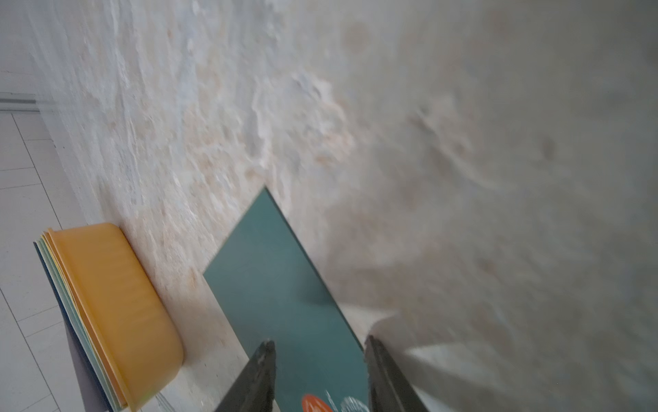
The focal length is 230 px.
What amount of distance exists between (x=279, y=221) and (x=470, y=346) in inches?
3.38

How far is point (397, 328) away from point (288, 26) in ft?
0.36

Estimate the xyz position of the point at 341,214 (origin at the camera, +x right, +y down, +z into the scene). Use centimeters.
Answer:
(0.9, -0.1, 8.9)

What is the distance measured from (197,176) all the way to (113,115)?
0.491 feet

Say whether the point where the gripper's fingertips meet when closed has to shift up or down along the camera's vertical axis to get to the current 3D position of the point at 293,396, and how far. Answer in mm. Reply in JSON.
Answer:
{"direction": "down", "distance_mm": 56}

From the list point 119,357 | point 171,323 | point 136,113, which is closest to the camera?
point 136,113

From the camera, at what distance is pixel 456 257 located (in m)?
0.07

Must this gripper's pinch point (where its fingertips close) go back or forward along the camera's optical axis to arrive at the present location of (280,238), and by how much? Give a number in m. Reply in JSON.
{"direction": "forward", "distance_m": 0.020}

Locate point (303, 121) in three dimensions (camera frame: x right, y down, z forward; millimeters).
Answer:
(-6, -34, 88)

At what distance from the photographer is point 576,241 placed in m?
0.05

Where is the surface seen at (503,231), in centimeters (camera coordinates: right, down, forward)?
(4.7, 0.3, 5.9)

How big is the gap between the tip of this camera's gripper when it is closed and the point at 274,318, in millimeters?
50

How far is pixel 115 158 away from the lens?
25.5 centimetres

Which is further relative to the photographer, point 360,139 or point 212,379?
point 212,379

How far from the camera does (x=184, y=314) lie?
0.26m

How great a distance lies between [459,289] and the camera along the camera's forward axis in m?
0.07

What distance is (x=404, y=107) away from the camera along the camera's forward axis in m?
0.07

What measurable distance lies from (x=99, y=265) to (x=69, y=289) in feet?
0.11

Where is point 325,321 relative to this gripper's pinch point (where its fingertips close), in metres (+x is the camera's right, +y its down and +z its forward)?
(0.002, -0.004, 0.014)

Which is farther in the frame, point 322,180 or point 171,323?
point 171,323

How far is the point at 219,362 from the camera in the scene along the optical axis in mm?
231

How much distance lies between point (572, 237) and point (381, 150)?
1.93 inches

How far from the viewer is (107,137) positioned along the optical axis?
0.824 ft

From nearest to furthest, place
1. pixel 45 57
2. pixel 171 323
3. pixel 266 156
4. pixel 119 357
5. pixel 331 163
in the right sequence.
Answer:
pixel 331 163
pixel 266 156
pixel 119 357
pixel 171 323
pixel 45 57

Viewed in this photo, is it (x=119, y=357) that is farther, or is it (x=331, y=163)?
(x=119, y=357)

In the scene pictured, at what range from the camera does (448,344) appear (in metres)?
0.08

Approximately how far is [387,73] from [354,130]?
0.057 feet
